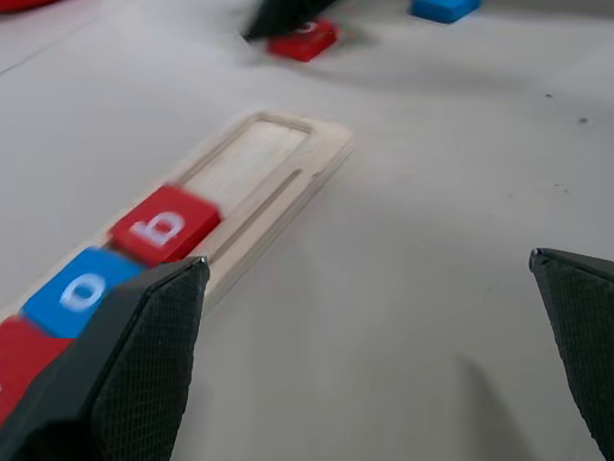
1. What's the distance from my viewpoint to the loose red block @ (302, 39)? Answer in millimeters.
approximately 252 millimeters
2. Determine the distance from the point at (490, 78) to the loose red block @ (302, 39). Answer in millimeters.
approximately 99 millimeters
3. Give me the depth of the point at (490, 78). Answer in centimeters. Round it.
approximately 22 centimeters
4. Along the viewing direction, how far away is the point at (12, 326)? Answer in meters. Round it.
approximately 0.15 meters
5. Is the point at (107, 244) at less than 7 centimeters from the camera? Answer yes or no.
no
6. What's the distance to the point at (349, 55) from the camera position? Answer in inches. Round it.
approximately 10 inches
